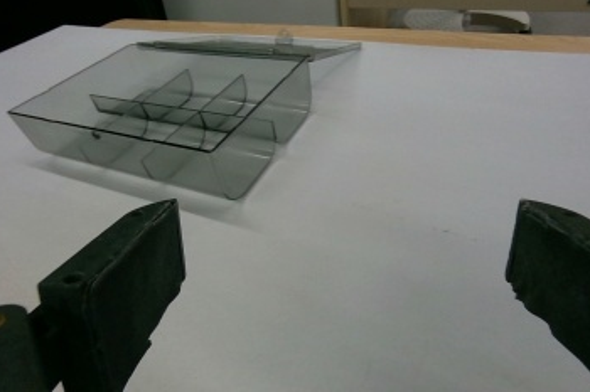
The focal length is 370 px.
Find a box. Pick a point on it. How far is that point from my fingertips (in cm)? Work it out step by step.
Where the fingertips would meet: at (340, 211), depth ~ 11.2 cm
Box: at (164, 121), depth ~ 29.8 cm
Forward = object depth - fingertip depth = 29.8 - 11.2 = 18.6 cm
Right of the fingertips ~ -12.9 cm
Down from the fingertips ~ -6.2 cm
Total distance = sqrt(forward**2 + right**2 + down**2) = sqrt(18.6**2 + (-12.9)**2 + (-6.2)**2) = 23.5 cm
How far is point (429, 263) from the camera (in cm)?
18.0
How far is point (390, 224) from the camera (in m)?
0.200
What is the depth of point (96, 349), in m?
0.060
